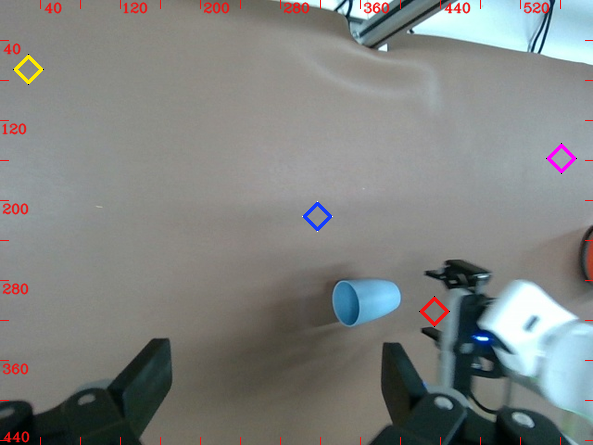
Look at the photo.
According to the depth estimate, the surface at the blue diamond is 62 centimeters from the camera.
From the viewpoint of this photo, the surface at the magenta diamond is 91 centimeters away.
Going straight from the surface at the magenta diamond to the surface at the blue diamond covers 72 centimeters.
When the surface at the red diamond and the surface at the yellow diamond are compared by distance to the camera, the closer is the surface at the yellow diamond.
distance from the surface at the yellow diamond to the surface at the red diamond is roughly 78 centimeters
